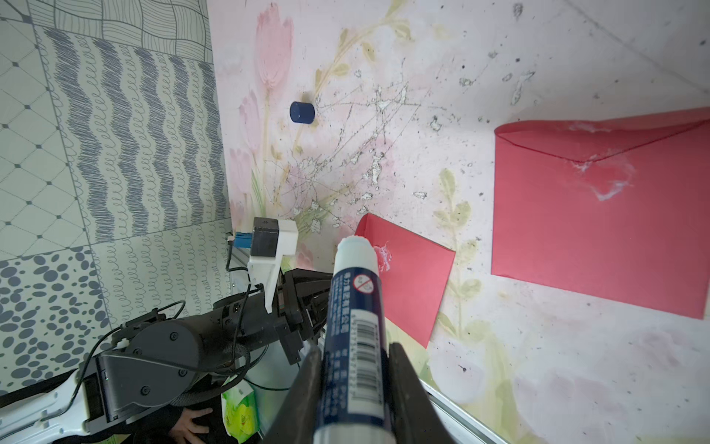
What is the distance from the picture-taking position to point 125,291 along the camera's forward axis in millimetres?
551

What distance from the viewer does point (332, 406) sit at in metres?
0.07

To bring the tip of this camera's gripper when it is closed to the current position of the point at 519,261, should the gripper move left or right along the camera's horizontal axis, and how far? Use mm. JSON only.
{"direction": "right", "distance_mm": 135}

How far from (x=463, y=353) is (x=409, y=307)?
6.7 cm

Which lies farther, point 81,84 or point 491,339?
point 81,84

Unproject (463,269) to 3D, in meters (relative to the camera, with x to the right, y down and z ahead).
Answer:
(0.106, 0.046, 0.234)

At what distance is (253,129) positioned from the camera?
0.47 m

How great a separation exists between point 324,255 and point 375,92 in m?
0.23

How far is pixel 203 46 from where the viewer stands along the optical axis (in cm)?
55.5

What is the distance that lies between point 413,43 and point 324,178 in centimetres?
18.4

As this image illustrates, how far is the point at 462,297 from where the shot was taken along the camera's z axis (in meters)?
0.24

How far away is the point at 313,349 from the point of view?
0.09 m

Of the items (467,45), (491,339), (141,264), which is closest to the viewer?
(467,45)

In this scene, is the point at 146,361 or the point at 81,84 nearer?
the point at 146,361

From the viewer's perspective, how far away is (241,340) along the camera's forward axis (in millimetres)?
273

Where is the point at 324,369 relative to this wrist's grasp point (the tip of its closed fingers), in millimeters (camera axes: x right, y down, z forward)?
(-10, -3, -12)

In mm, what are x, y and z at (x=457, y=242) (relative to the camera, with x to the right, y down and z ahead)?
(100, 22, 234)

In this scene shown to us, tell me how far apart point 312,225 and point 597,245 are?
32.1 centimetres

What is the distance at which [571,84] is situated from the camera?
16.1 centimetres

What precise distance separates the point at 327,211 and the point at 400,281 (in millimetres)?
139

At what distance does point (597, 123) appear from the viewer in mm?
156

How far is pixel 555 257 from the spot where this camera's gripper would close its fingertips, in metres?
0.17

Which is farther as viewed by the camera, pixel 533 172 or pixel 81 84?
pixel 81 84

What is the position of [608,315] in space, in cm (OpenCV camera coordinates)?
(17.5, 6.3, 16.9)

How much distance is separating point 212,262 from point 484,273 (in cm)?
67.6

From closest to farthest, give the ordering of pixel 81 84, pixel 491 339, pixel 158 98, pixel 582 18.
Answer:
pixel 582 18, pixel 491 339, pixel 81 84, pixel 158 98

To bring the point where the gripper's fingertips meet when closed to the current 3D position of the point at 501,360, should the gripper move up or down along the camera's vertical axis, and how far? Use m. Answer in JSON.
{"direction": "down", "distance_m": 0.071}
